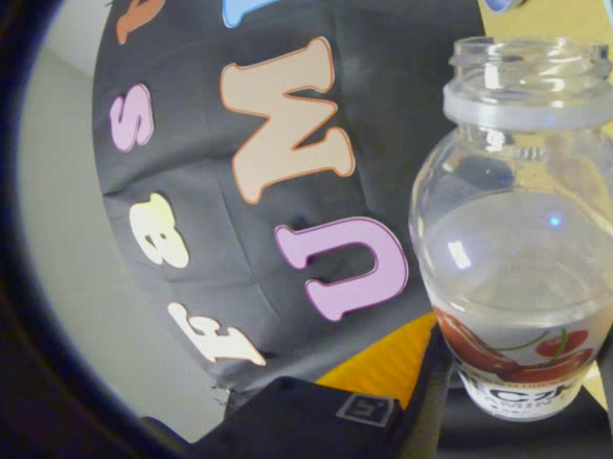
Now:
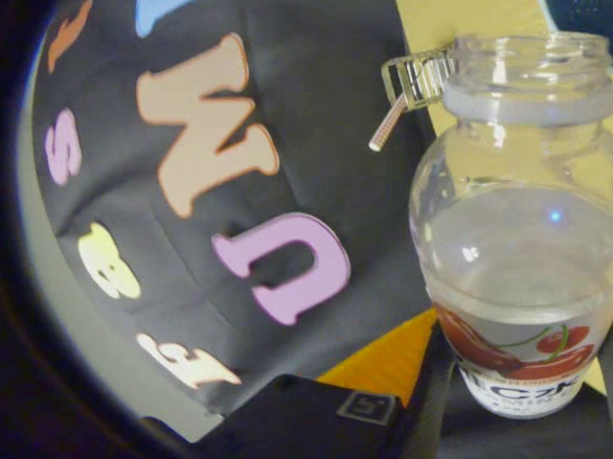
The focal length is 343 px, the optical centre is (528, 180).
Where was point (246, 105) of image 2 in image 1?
[329, 107]
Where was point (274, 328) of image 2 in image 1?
[318, 321]
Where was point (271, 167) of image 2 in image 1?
[346, 170]
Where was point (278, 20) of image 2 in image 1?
[365, 29]
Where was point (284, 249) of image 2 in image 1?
[345, 249]
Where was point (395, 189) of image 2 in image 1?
hidden
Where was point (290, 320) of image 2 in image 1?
[336, 317]
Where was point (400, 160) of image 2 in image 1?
hidden
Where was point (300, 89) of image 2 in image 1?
[384, 98]
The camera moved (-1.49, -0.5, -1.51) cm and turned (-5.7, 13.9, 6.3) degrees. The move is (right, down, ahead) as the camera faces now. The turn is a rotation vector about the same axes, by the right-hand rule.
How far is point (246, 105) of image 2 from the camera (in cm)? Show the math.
In image 1: (329, 107)
Lens distortion: too large to triangulate
Depth ≈ 49.9 cm
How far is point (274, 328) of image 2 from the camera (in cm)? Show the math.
In image 1: (318, 321)
Lens distortion: too large to triangulate
Depth ≈ 60.0 cm
